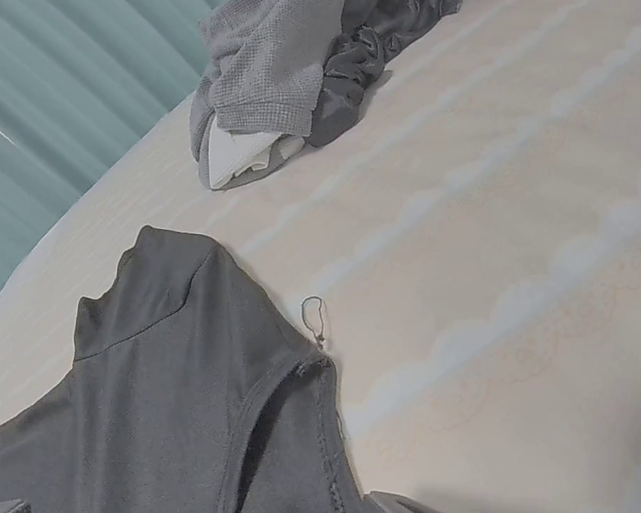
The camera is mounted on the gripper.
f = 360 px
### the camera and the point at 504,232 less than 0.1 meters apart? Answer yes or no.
No

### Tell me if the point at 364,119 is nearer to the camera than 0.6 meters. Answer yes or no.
Yes

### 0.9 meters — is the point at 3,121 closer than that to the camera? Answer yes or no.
No

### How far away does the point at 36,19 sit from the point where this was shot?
1.030 meters

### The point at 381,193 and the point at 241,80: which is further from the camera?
The point at 241,80

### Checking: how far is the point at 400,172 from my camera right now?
0.230 meters

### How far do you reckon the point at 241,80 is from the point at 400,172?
0.151 meters

